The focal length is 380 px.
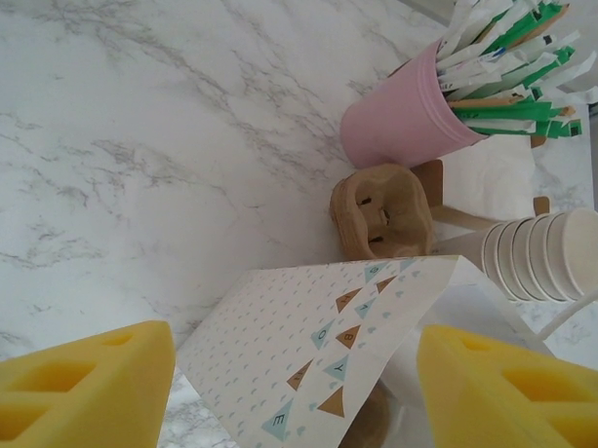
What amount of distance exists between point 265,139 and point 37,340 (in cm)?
28.9

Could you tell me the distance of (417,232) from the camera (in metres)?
0.422

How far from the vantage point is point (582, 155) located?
722 mm

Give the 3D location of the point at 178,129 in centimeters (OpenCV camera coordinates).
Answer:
(-12.4, -9.7, 38.6)

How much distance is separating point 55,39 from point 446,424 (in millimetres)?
430

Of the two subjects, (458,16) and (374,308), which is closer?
(374,308)

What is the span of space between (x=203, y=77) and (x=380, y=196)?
23.6 centimetres

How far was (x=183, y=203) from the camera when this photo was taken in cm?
37.8

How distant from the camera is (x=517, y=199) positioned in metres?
0.540

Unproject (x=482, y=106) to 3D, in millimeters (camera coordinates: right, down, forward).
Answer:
(152, -98, 317)

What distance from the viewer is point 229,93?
16.45 inches

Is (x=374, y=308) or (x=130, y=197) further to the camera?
(x=130, y=197)

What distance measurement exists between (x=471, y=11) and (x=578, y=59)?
0.444ft

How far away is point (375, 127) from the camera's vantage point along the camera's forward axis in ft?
1.380

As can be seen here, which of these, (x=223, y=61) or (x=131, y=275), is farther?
(x=223, y=61)

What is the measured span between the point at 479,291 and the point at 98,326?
308 millimetres

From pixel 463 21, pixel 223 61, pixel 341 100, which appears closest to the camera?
pixel 463 21

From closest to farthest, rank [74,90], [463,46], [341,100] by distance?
[463,46], [74,90], [341,100]

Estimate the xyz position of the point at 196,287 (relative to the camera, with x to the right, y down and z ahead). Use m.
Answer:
(-0.100, 0.063, 0.371)

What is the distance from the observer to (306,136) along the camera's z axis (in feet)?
1.490

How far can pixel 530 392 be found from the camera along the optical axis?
70mm

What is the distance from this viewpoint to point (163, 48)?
39.2cm

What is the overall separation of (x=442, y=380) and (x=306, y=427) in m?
0.087
